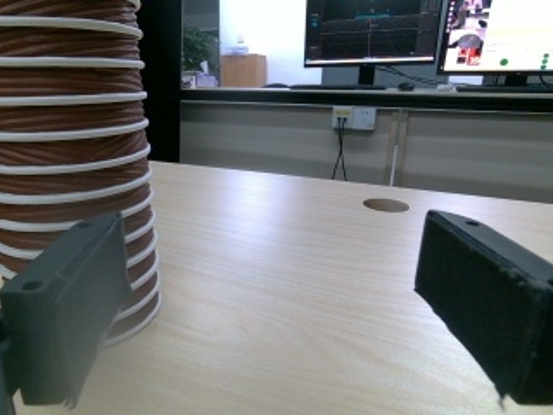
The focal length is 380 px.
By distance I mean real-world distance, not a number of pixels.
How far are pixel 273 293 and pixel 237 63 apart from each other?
4449 mm

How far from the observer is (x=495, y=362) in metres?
0.079

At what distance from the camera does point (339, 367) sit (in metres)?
0.188

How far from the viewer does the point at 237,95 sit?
1608 millimetres

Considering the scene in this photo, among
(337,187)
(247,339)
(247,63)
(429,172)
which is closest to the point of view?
(247,339)

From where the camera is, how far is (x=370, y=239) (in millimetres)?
341

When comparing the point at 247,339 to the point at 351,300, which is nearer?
the point at 247,339

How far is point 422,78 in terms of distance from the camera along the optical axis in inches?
68.03

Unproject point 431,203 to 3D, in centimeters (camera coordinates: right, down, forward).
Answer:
(17.5, -0.5, 44.7)

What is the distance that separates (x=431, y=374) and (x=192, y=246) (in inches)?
7.82

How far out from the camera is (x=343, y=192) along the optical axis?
47.7cm

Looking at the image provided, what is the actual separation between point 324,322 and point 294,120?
148.1 cm

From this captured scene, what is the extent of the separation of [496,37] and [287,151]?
3.001 feet

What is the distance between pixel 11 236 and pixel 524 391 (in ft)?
0.634

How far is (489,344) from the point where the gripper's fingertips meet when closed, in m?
0.059

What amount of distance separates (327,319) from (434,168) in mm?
1406

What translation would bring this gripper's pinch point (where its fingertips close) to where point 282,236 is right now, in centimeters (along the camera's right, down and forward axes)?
(0.7, 1.7, 23.0)

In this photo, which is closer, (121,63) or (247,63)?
(121,63)

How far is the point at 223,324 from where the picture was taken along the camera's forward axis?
0.216 m

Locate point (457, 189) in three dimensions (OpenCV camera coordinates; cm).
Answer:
(67.6, -6.8, 148.5)

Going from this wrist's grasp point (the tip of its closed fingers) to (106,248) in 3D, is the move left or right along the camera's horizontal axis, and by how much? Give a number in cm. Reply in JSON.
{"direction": "left", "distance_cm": 3.8}

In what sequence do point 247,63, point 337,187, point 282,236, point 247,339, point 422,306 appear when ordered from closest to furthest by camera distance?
point 247,339 → point 422,306 → point 282,236 → point 337,187 → point 247,63

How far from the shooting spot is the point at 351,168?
1.615m

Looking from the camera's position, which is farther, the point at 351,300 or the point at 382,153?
the point at 382,153

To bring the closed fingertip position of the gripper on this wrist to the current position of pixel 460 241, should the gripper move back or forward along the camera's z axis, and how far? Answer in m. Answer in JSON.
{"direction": "back", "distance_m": 0.024}

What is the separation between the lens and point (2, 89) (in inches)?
5.59

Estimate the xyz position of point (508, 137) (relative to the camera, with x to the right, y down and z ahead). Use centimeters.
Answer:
(79.7, -24.1, 137.4)
